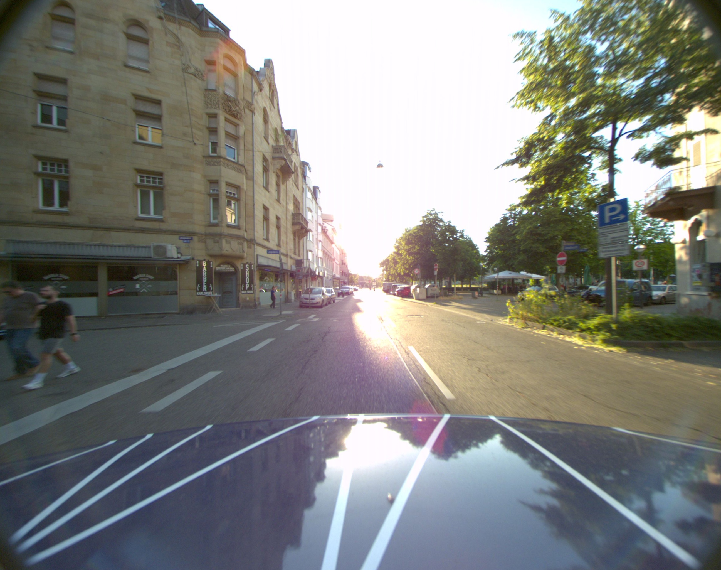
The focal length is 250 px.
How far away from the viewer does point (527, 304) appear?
9.61 metres

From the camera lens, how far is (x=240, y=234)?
1544 centimetres

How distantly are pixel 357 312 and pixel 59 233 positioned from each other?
49.5 ft

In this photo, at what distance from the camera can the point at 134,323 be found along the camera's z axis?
477 inches

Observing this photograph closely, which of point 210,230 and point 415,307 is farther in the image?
point 415,307

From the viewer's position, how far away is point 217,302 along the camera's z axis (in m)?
16.5

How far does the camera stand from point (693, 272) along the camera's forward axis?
31.4 feet

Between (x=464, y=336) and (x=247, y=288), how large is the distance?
45.4 ft

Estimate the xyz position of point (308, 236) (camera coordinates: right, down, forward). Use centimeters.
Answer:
(-638, -608, 3004)

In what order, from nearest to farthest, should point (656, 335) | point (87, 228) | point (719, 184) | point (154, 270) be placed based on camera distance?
point (656, 335)
point (719, 184)
point (87, 228)
point (154, 270)

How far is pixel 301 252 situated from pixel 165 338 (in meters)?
22.0

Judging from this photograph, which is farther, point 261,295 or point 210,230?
point 261,295

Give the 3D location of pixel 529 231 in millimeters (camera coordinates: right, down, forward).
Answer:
(17007, -5720, 25670)

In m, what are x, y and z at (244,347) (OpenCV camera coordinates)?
(-3.32, 1.69, 7.16)

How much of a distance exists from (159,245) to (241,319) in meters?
5.53

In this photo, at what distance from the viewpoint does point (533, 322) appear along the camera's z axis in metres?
8.89

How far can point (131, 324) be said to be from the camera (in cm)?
1178

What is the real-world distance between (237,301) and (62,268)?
9.43 meters

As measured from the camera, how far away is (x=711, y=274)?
349 inches

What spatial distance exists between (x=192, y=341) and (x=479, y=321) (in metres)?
11.2

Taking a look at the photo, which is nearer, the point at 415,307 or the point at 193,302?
the point at 193,302

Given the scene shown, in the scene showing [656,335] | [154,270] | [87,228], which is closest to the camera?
[656,335]

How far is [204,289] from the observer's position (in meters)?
14.4
